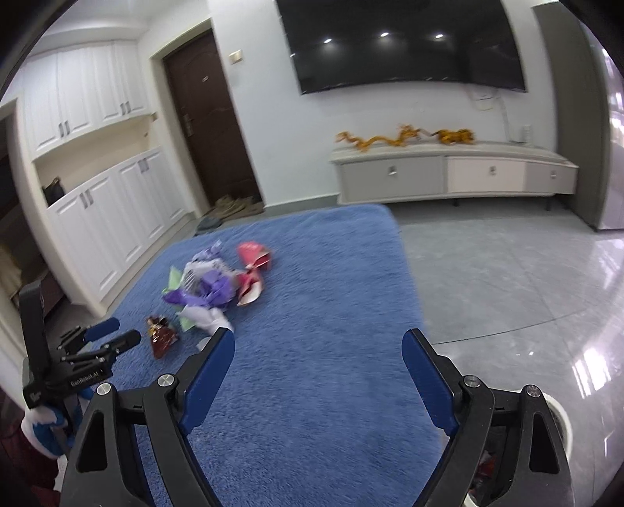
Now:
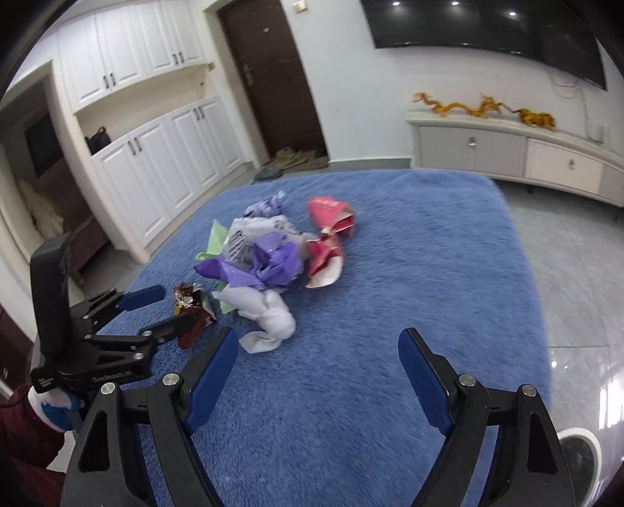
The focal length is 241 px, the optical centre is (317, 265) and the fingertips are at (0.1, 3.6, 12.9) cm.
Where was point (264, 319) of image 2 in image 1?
[211, 327]
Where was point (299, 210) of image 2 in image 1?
[233, 254]
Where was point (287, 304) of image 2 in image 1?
[227, 317]
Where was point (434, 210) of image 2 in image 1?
[331, 240]
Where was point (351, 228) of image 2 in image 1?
[268, 263]
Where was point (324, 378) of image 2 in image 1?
[254, 359]
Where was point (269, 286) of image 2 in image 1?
[213, 305]
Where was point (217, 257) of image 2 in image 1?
[177, 289]
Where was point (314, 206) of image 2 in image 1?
[241, 250]
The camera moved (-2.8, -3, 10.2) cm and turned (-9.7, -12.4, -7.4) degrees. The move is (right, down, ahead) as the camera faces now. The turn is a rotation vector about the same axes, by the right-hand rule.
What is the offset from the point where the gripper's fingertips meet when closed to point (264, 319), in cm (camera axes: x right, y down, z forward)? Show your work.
In image 1: (211, 327)
Lens distortion: small
Without the rotation = (211, 327) rotated by (9.7, 12.4, 7.4) degrees = (267, 273)
Parallax in y = 273 − 319 = -46 px
Pixels from centre = 273 − 265 = 8 px
Depth = (focal length × move down − pixels from centre × move ahead) / parallax = (241 × (-3) − 8 × 10.2) / (-46) = (-723 − 81.6) / (-46) = -804.6 / (-46) = 17.5 cm
Right of the camera ≈ -4.0 cm
Down from the camera ≈ 4.1 cm
Offset = (right, down, depth) − fingertips = (-4.0, 4.1, 17.5) − (0.1, 3.6, 12.9) = (-4.1, 0.5, 4.6) cm
If I closed now, would that point be between the fingertips? no
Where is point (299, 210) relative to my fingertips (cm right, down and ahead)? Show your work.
In image 1: (233, 254)
Lens distortion: small
Without the rotation = (233, 254) rotated by (9.7, 12.4, 7.4) degrees = (291, 207)
Parallax in x = 291 − 299 = -8 px, too small to triangulate
Depth by eye ≈ 34.6 cm
Right of the camera ≈ -2.6 cm
Down from the camera ≈ -8.2 cm
Offset = (right, down, depth) − fingertips = (-2.6, -8.2, 34.6) − (0.1, 3.6, 12.9) = (-2.7, -11.8, 21.7) cm
If I closed now, would that point be between the fingertips? no
